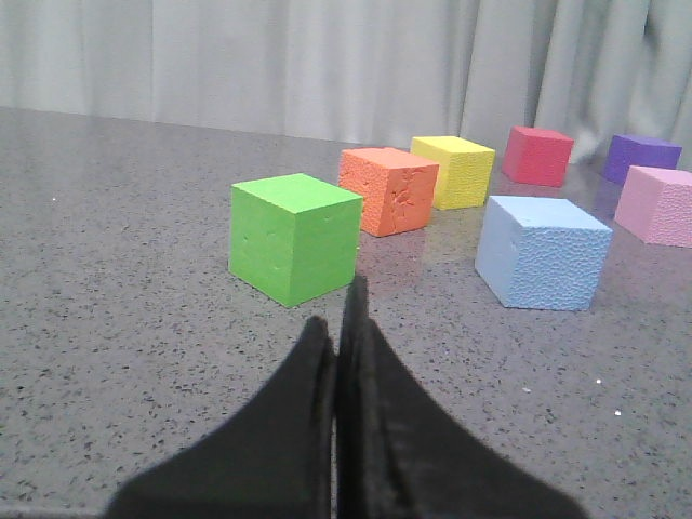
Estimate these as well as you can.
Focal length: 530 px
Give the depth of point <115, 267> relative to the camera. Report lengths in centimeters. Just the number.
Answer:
34.2
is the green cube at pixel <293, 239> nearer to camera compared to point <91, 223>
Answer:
yes
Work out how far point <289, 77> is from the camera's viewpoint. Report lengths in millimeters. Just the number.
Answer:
747
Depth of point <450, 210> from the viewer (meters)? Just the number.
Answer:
0.531
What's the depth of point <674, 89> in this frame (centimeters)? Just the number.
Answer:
77.8
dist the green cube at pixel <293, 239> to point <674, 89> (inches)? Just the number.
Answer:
28.7
